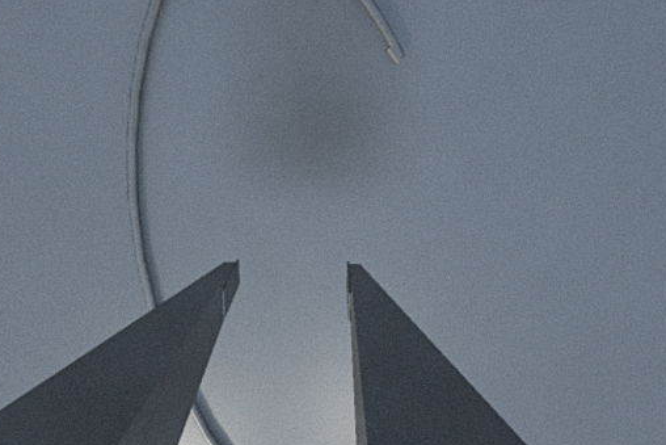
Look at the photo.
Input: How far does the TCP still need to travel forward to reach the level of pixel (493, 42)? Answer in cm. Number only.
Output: 5.1
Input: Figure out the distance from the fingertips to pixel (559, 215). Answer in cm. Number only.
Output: 10.7
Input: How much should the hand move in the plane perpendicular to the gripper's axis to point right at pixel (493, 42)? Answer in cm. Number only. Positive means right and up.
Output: +6.4, +6.0
